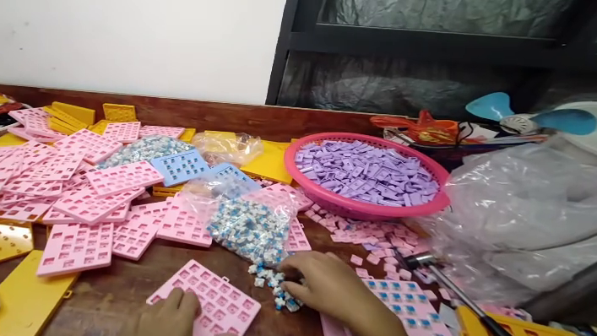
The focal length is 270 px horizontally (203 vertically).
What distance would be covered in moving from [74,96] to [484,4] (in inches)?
49.08

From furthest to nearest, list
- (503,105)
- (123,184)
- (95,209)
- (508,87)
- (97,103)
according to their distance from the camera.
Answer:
(508,87) → (503,105) → (97,103) → (123,184) → (95,209)

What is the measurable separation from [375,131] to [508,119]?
0.33 m

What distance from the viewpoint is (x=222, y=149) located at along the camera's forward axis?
0.72 metres

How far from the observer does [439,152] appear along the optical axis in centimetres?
80.1

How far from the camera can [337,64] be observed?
2.991 feet

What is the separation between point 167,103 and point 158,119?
0.10 meters

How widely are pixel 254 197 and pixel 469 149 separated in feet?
1.89

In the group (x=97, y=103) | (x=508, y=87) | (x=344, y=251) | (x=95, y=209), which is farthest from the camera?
(x=508, y=87)

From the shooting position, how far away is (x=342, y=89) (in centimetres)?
94.2

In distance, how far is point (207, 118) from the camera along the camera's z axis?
813mm

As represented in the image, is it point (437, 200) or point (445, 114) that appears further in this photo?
point (445, 114)

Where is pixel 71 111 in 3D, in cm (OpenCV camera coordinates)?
(-74.2, -23.4, 70.8)

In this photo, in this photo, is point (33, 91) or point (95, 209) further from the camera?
point (33, 91)

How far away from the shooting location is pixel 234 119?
32.31 inches

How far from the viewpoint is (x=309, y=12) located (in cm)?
65.7

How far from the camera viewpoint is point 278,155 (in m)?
0.76

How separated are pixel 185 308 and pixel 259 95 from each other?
2.815ft

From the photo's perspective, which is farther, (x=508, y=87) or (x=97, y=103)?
(x=508, y=87)

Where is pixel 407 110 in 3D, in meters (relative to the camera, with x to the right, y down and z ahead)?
(0.365, -0.272, 1.028)

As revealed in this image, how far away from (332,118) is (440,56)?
0.43m

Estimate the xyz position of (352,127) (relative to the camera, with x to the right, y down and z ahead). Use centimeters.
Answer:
(15.7, -16.7, 87.2)

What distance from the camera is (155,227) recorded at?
19.67 inches
